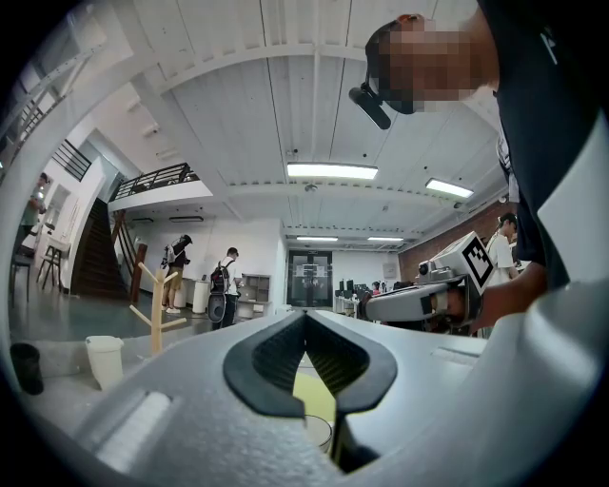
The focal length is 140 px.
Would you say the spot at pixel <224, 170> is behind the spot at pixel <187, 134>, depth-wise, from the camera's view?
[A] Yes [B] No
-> [A]
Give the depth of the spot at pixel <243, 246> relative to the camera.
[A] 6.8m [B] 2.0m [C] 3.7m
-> [C]
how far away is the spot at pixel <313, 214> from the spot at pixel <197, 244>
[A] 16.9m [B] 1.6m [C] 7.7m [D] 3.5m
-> [D]
